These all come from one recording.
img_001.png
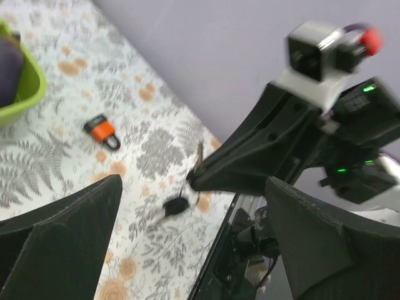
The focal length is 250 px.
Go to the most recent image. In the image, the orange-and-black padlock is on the left.
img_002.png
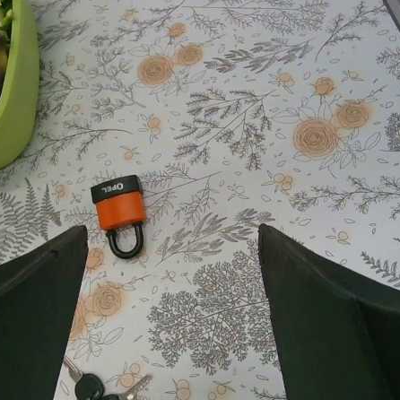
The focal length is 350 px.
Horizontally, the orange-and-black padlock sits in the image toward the left.
